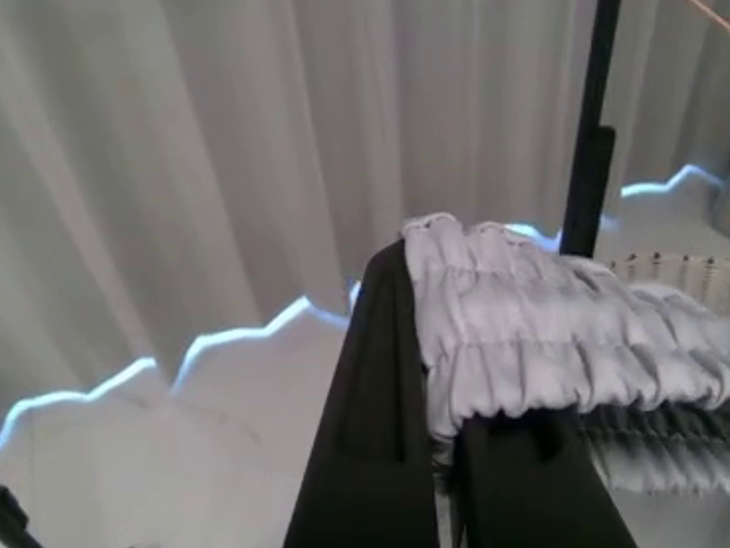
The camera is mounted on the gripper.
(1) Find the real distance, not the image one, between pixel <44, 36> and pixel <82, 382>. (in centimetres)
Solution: 76.2
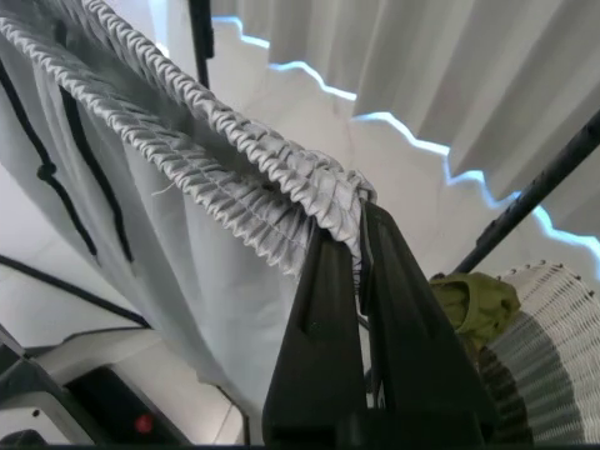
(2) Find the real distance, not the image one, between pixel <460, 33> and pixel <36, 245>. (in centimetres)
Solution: 132.9
